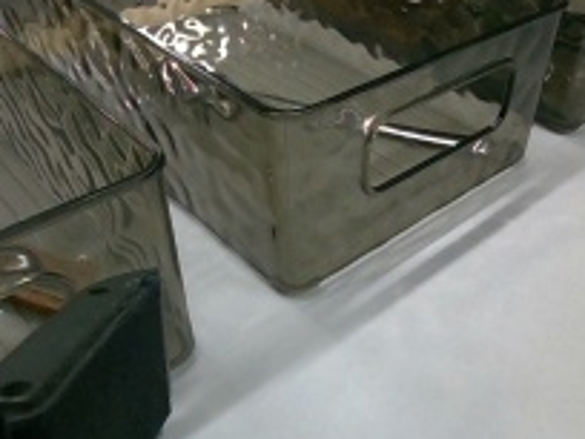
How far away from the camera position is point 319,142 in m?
0.194

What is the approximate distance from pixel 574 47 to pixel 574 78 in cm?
1.6

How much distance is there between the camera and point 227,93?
0.197 metres

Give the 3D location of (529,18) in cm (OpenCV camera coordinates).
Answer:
(9.1, -7.7, 23.6)

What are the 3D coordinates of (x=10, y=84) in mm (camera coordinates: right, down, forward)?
(-110, -53, 260)

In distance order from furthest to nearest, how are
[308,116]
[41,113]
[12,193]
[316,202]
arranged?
[12,193] > [41,113] > [316,202] > [308,116]

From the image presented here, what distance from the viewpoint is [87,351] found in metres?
0.075

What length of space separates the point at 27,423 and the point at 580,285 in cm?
21.5

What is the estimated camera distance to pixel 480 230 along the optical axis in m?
0.257

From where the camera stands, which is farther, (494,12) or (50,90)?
(494,12)

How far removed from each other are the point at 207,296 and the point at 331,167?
69 mm

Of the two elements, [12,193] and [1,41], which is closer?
[1,41]

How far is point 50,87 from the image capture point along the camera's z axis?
8.53 inches

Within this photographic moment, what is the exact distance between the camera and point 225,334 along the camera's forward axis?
0.716 feet

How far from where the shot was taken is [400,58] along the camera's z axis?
13.61 inches

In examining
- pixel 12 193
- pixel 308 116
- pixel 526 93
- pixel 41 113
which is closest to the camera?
pixel 308 116

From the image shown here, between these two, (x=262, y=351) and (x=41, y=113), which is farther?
(x=41, y=113)

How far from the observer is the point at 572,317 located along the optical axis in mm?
217

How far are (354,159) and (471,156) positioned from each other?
0.244 ft

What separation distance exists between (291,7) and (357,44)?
0.068 metres

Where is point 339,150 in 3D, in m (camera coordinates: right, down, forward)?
(0.016, -0.022, 0.202)

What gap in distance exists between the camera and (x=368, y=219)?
23.3 cm
